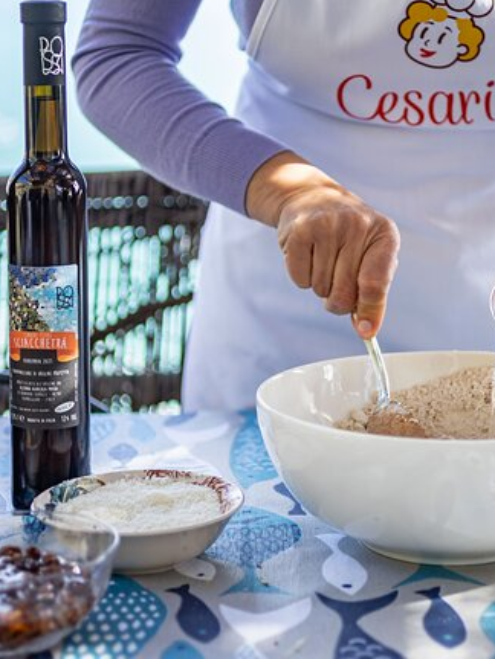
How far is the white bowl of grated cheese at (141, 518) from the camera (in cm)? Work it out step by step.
Edge pixels: (30, 509), (243, 500)
Physical size: about 17.9 cm
Size in pixels = sqrt((243 - 30)^2 + (509 - 500)^2) = 213 px
Focal length: about 1150 px
Distance from the camera = focal length * physical size / size in pixels = 1150 * 17.9 / 213 = 96.6 cm
